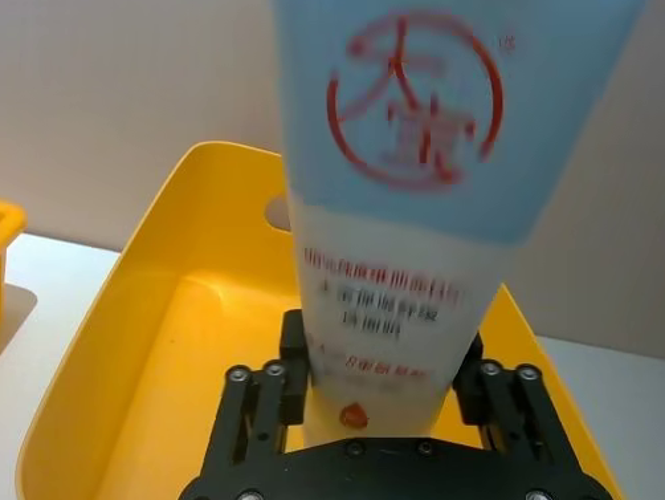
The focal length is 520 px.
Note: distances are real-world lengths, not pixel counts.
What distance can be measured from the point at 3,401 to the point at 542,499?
11.21 inches

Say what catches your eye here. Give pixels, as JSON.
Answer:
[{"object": "tube", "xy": [399, 174]}]

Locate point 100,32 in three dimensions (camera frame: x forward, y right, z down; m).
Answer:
(0.339, -0.153, -0.144)

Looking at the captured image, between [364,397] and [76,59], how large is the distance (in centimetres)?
31.6

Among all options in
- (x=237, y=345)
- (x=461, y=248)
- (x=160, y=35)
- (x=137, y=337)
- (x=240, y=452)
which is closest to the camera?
(x=461, y=248)

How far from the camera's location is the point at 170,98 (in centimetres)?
36.6

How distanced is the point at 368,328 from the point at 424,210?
0.044 meters

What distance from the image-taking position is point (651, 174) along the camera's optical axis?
0.429 meters

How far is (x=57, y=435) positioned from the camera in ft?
0.573

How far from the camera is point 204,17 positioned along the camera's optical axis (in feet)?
1.115

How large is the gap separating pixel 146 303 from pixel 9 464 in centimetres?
9.8

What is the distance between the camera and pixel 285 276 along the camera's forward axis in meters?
0.424

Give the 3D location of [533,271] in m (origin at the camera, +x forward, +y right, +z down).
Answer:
(0.475, 0.185, 0.019)

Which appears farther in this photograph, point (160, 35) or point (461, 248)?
point (160, 35)

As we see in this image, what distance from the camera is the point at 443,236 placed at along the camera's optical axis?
109 millimetres

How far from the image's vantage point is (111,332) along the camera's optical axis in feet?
0.748

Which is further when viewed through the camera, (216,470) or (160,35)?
(160,35)

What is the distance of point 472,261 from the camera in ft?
0.376
